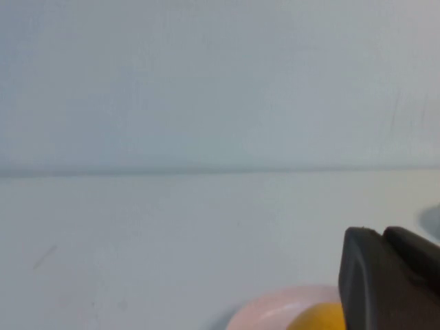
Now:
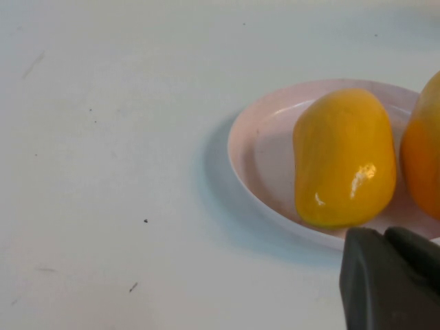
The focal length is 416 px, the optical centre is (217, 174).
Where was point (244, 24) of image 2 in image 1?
[235, 231]
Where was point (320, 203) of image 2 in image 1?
out of view
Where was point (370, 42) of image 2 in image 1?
hidden
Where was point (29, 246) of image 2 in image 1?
out of view
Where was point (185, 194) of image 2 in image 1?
out of view
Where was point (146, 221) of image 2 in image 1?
out of view
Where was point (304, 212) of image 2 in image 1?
out of view
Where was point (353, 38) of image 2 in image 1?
[332, 250]
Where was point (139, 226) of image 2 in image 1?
out of view
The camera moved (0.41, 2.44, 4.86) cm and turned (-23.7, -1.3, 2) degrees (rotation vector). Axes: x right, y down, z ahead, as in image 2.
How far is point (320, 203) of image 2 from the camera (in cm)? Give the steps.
Same point in image 1: out of view, so can't triangulate
Depth by eye ≈ 24.1 cm
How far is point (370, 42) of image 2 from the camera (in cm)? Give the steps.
Same point in image 1: hidden, so can't triangulate
Depth by eye ≈ 47.5 cm
